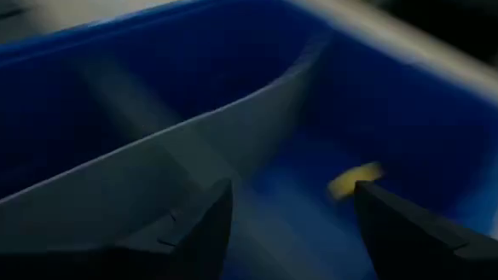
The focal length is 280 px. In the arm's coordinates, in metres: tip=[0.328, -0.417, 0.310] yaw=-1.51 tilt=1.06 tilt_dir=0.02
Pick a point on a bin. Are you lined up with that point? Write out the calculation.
Bin: at (436, 142)
Going straight down, the gripper lands: below the image
Error right in the image ≈ 0.213 m
Error up in the image ≈ 0.169 m
Image right, in the arm's axes = (cos(yaw), sin(yaw)) = (cos(-1.51), sin(-1.51)) = (0.061, -0.998)
Image up, in the arm's axes = (-sin(yaw), cos(yaw)) = (0.998, 0.061)
Move = error right × image right + error up × image up = 0.213 × (0.061, -0.998) + 0.169 × (0.998, 0.061) = (0.182, -0.202) m
Goal = tip + move = (0.328, -0.417) + (0.182, -0.202) = (0.510, -0.619) m
Distance to move = √(0.182² + (-0.202)²) = 0.272 m
Lined up (within 0.02 m)? 0.272 ≥ 0.02, so no
